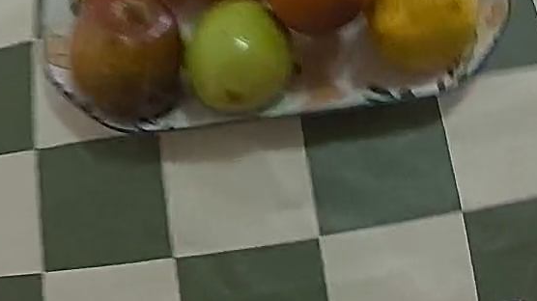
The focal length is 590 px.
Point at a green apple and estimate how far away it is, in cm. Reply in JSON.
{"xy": [236, 55], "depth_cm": 28.3}
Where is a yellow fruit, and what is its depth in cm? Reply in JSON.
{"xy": [424, 19], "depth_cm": 27.2}
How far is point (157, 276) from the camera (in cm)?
31.5
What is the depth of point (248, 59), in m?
0.283
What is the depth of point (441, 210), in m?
0.305
